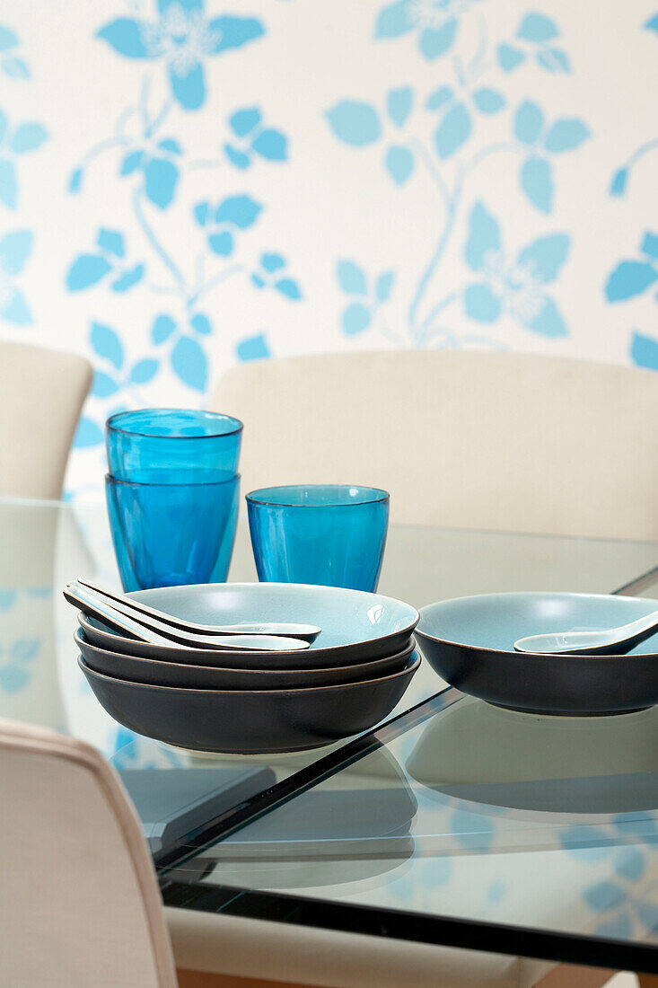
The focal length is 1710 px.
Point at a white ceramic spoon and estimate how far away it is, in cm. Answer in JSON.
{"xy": [168, 631], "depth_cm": 96.5}
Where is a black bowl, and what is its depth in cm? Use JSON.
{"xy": [250, 711], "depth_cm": 89.5}
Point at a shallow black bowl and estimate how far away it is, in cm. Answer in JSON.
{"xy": [232, 675], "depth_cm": 89.6}
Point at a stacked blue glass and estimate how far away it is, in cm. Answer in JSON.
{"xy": [173, 495], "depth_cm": 118.8}
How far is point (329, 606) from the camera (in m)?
1.06
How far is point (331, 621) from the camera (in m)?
1.05
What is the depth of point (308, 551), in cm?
113.6
